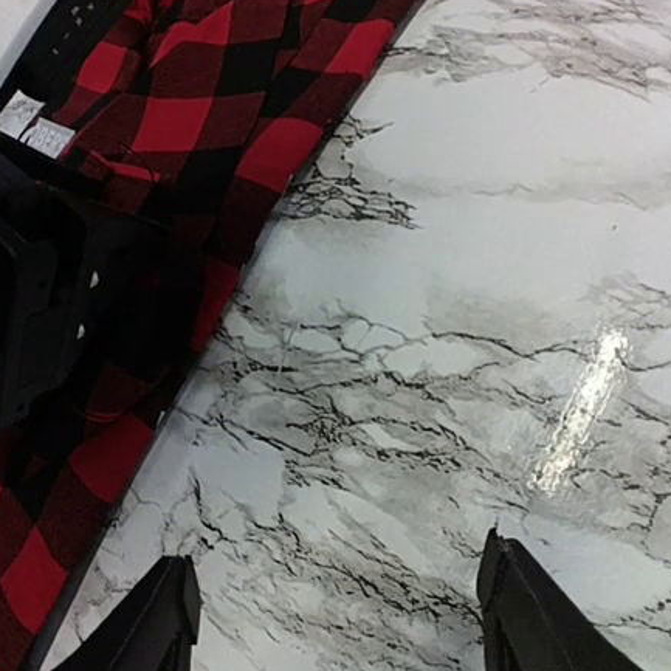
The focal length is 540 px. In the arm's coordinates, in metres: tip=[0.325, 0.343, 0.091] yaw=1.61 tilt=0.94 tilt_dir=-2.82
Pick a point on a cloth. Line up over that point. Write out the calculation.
Cloth: pixel (245, 48)
Spot straight below the gripper: (412, 563)
Error right in the picture ≈ -0.065 m
Error up in the picture ≈ 0.256 m
Picture right, in the arm's axes = (cos(yaw), sin(yaw)) = (cos(1.61), sin(1.61)) = (-0.039, 0.999)
Picture up, in the arm's axes = (-sin(yaw), cos(yaw)) = (-0.999, -0.039)
Move = error right * picture right + error up * picture up = -0.065 * (-0.039, 0.999) + 0.256 * (-0.999, -0.039) = (-0.253, -0.075) m
Target = tip + move = (0.325, 0.343) + (-0.253, -0.075) = (0.072, 0.268) m
Distance to move = sqrt((-0.253)^2 + (-0.075)^2) = 0.264 m
Already lined up (within 0.02 m)? 0.264 >= 0.02, so no
